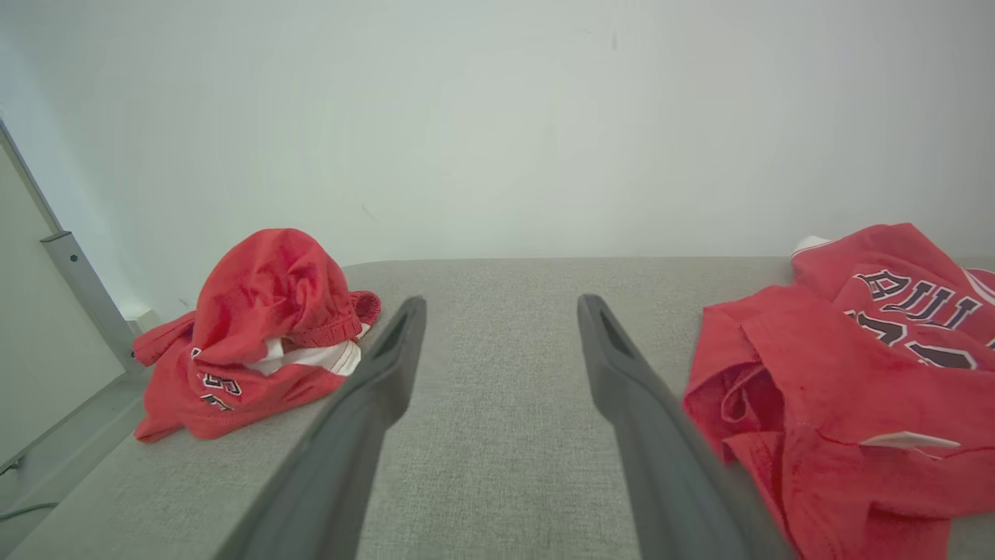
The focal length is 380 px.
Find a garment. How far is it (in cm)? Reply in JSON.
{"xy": [257, 352], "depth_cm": 23.9}
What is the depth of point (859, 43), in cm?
46.4
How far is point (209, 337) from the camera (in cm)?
25.2
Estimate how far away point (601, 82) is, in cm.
52.8
